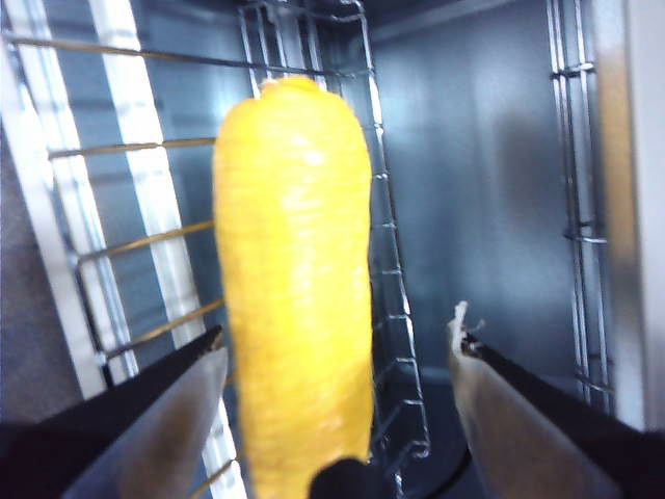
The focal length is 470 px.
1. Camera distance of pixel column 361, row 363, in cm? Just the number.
14.1
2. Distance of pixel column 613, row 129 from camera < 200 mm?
Yep
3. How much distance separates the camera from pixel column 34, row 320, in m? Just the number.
0.165
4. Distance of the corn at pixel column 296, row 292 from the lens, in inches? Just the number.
5.0
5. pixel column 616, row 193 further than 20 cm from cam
Nope
